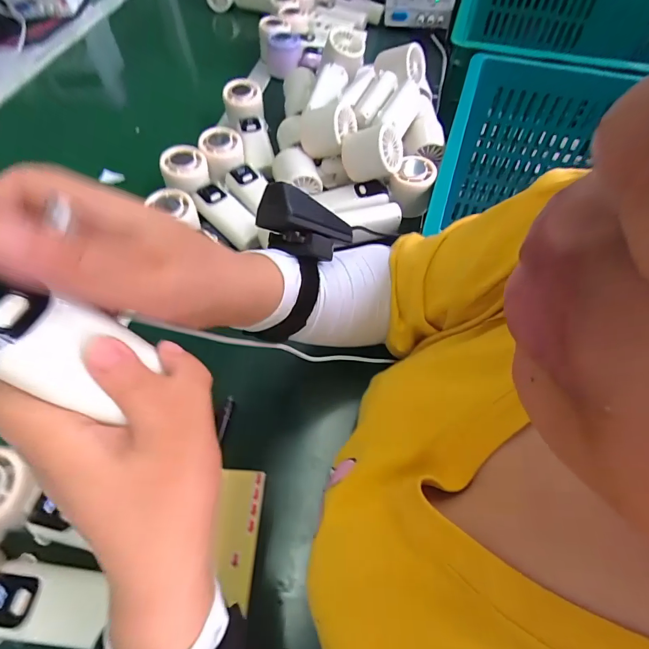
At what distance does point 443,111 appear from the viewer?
2.280 ft

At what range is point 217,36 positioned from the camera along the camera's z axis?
0.911 m

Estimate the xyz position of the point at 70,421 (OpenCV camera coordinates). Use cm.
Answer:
(-10.2, 3.9, 15.3)

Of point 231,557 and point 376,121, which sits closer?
point 231,557

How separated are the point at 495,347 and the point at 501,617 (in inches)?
4.97

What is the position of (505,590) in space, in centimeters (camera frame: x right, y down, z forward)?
(7.6, 11.2, 16.1)

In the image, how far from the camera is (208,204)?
18.05 inches

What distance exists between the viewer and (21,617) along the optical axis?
0.255 metres

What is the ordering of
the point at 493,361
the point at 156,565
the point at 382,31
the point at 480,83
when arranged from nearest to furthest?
the point at 156,565 → the point at 493,361 → the point at 480,83 → the point at 382,31

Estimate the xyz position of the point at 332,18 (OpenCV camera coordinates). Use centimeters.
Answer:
(1.5, -57.8, 72.2)

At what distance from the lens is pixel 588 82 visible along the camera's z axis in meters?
0.579

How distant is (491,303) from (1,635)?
385mm

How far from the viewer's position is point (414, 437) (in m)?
0.240

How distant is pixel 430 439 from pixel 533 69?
63.9cm

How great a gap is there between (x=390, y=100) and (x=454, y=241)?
0.292 metres

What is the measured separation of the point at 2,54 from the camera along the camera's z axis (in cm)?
72.5

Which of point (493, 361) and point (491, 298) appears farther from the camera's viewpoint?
point (491, 298)

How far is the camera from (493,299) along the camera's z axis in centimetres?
23.8

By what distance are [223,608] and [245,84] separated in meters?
0.613

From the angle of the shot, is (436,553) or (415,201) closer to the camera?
(436,553)

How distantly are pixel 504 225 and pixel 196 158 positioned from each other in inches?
15.02

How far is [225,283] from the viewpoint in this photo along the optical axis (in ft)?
0.646

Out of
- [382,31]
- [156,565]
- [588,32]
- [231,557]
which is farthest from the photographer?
[588,32]
